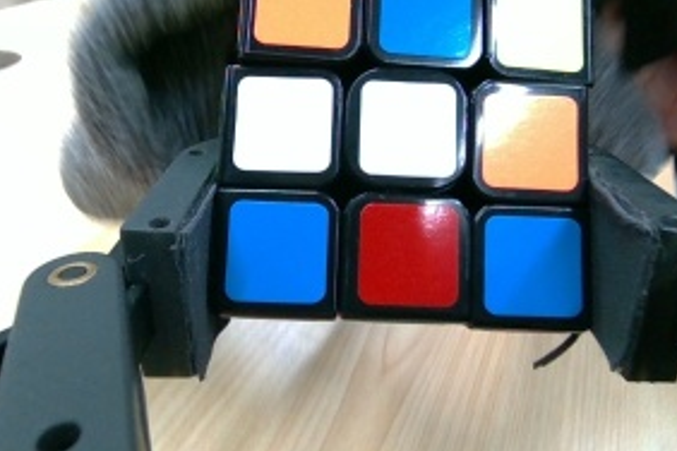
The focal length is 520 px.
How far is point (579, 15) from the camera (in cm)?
8.9
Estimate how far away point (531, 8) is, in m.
0.088
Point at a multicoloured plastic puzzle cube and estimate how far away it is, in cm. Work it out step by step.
Position in the image: (402, 197)
Edge pixels: (223, 131), (583, 148)
Apparent size = sqrt((583 - 223)^2 + (148 - 131)^2) = 360 px
Real size: about 6.0 cm
Distance from the camera = focal length * real size / apparent size = 520 * 6.0 / 360 = 8.7 cm
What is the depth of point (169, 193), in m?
0.083
